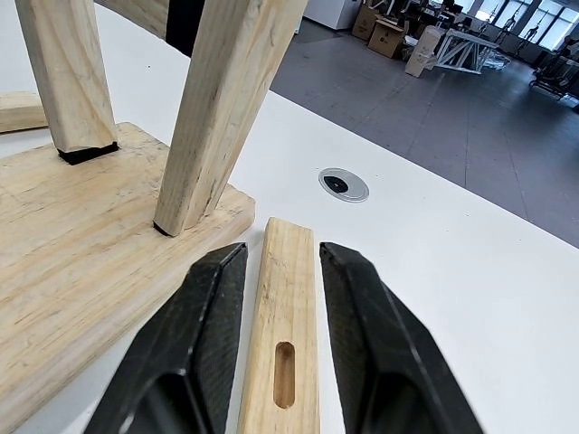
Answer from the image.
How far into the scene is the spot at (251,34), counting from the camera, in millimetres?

94 millimetres

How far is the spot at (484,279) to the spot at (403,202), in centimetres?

10.9 centimetres

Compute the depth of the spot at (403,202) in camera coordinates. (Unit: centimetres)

30.9 centimetres

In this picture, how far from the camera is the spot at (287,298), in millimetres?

166 millimetres

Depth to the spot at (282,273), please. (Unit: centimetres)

17.8 centimetres

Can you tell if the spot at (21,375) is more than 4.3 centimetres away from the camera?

Yes

